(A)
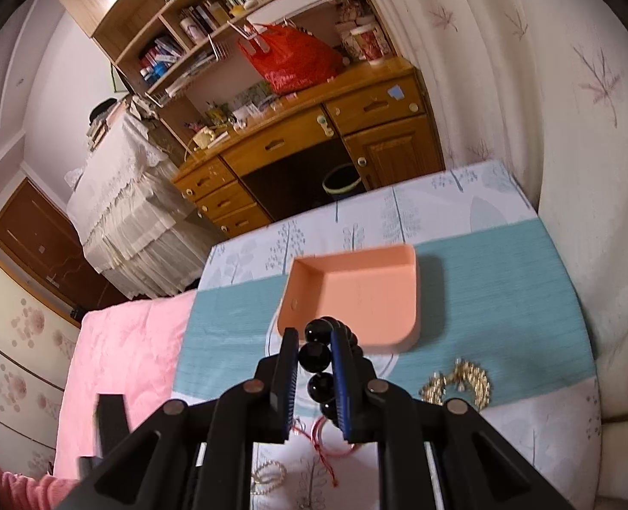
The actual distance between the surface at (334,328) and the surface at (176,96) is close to 146.4 centimetres.
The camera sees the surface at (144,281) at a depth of 172.8 centimetres.
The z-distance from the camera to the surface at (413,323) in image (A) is 24.5 centimetres.
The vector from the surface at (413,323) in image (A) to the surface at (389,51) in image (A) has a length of 108.8 centimetres.
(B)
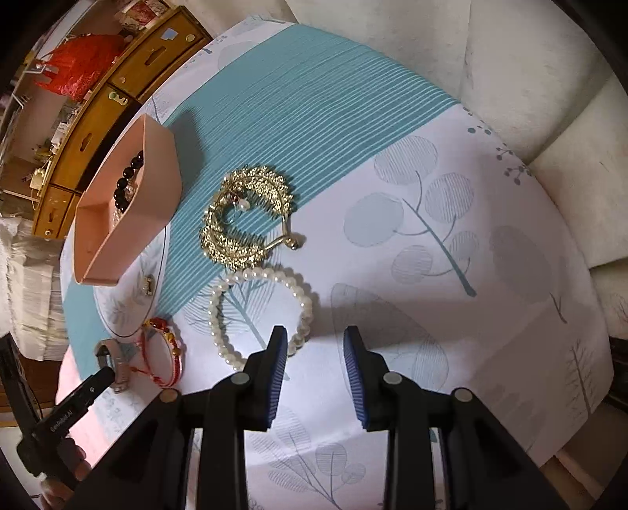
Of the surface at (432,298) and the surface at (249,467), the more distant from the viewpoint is the surface at (249,467).
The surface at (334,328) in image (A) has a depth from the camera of 12.4 centimetres.
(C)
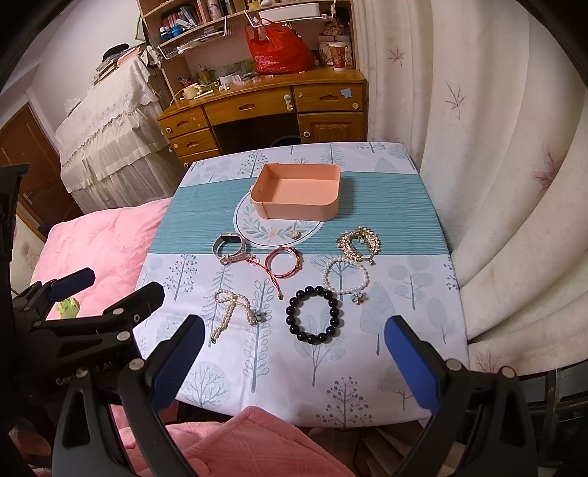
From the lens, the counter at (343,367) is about 28.9 centimetres away.
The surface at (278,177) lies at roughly 51.6 centimetres from the camera.
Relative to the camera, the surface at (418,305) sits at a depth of 31.5 centimetres.
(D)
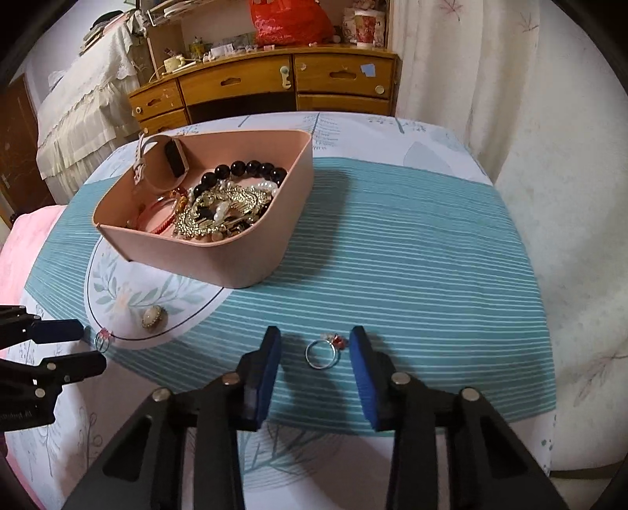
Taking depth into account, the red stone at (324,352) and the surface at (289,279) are 5.1 centimetres apart.
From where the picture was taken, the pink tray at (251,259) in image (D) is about 13.0 centimetres away.
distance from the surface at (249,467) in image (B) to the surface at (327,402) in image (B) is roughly 10.1 centimetres
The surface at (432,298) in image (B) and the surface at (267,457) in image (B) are 16.0 centimetres apart.
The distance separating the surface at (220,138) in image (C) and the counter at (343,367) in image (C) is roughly 133.2 centimetres.
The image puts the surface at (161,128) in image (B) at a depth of 17.8 centimetres.
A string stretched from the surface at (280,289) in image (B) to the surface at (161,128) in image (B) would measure 21.2 centimetres.
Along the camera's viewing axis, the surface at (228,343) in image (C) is 33.4 centimetres out.
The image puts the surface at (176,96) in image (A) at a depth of 105.3 centimetres.
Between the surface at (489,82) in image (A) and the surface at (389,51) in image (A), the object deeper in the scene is the surface at (389,51) in image (A).
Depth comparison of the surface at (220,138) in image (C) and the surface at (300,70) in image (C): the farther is the surface at (220,138) in image (C).
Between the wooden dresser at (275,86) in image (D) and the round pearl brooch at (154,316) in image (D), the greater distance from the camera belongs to the wooden dresser.
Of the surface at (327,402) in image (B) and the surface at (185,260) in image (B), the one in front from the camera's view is the surface at (327,402) in image (B).
